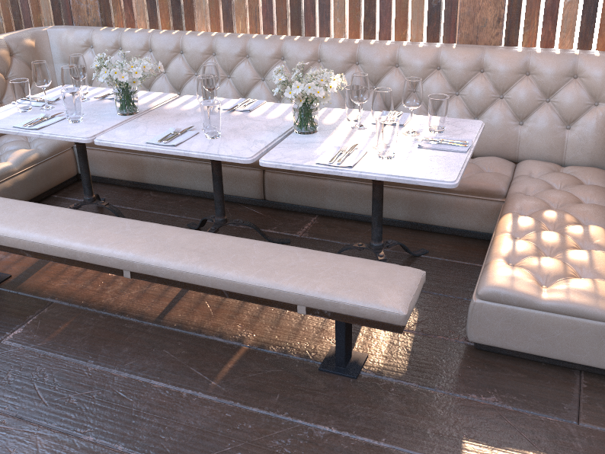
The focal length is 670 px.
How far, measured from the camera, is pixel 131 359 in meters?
2.65

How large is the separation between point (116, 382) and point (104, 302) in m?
0.59

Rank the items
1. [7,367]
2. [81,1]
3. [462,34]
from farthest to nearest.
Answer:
[81,1] > [462,34] > [7,367]

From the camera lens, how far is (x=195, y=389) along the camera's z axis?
248 centimetres

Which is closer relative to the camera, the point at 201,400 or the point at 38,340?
the point at 201,400

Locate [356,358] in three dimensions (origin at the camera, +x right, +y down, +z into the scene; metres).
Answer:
(0.21, 0.50, 2.61)

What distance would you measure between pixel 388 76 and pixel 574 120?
40.8 inches

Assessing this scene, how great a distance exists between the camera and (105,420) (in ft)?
7.70

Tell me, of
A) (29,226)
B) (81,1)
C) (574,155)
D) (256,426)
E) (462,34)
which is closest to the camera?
(256,426)

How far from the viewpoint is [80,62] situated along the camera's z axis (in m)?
3.47

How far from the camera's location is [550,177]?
3.40 meters

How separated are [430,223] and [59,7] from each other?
3.15 meters

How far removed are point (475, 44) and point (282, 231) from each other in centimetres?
154

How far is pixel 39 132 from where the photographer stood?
3103 millimetres

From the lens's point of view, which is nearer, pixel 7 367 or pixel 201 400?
pixel 201 400

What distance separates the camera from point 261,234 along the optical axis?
136 inches

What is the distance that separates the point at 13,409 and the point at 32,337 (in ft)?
1.46

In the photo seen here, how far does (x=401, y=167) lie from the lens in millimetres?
2578

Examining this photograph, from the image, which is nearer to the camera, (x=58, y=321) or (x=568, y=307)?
(x=568, y=307)

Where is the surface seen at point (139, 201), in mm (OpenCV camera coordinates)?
(-974, -154, 4029)

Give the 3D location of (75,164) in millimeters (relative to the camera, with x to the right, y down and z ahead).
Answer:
(-1442, -394, 4257)

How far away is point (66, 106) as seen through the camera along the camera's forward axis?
3.17 m

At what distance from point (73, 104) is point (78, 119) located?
0.25 ft
